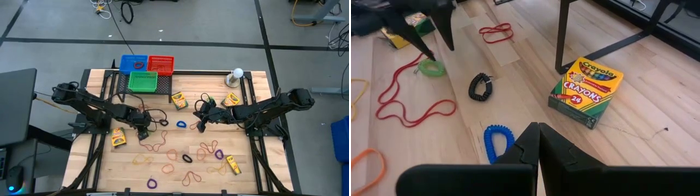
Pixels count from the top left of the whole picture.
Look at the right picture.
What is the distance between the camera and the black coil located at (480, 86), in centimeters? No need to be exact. 30 cm
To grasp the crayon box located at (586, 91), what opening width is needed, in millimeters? 73 mm
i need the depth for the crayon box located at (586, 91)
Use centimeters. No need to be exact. 24 cm
